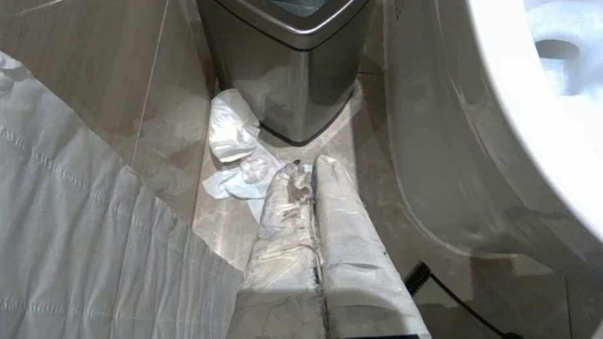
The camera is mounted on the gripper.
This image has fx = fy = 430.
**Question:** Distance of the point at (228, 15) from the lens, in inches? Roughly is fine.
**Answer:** Approx. 22 inches

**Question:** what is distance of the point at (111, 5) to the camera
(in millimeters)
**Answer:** Approx. 387 millimeters

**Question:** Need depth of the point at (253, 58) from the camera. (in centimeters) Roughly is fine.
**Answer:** Approx. 61 centimeters

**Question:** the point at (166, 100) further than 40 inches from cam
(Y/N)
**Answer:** N

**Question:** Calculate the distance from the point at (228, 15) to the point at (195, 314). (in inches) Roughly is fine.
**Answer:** Approx. 15 inches

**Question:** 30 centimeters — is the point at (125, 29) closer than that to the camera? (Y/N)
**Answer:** N

